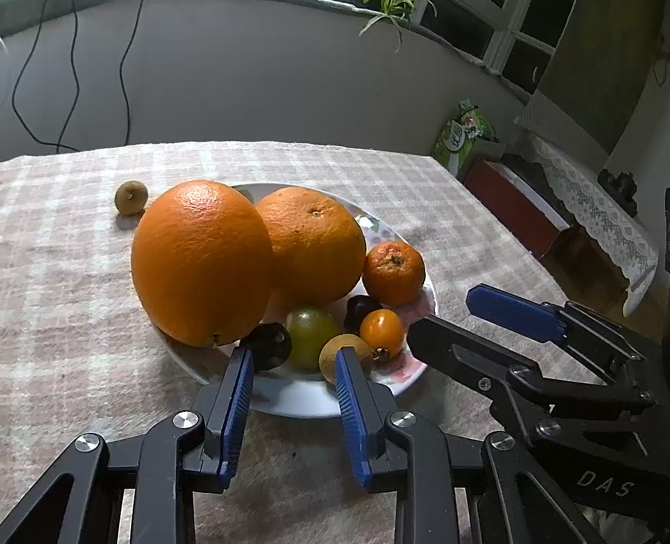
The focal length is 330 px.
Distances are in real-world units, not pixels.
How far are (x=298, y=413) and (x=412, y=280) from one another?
0.338ft

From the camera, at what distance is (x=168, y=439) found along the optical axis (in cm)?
6.5

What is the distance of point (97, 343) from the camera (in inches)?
5.79

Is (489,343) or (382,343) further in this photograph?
(382,343)

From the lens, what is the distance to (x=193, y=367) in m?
0.13

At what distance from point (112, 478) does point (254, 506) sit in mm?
87

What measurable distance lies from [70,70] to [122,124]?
158mm

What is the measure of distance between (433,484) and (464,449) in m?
0.02

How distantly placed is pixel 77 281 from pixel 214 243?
13.1 cm

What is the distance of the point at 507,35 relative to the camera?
1.48 m

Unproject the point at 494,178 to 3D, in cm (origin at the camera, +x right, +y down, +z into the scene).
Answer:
(44.1, -24.9, 81.2)

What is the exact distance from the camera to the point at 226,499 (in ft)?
0.39

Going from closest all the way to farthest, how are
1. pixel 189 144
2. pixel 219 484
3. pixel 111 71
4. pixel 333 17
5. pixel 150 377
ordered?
pixel 219 484 → pixel 150 377 → pixel 189 144 → pixel 111 71 → pixel 333 17

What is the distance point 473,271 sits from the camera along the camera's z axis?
0.31 m

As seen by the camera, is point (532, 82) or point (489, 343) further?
point (532, 82)

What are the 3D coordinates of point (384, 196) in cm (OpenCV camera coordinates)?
(5.5, -8.2, 35.7)

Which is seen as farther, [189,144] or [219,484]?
[189,144]

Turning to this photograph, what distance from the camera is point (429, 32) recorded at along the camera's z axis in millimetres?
623

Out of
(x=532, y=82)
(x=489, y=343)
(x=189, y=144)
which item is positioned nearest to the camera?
(x=489, y=343)

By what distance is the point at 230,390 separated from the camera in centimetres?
8.9

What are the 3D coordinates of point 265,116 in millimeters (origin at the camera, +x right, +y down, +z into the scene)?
(-135, -317, 617)

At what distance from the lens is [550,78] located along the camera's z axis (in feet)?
2.65

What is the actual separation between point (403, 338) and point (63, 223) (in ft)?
0.83
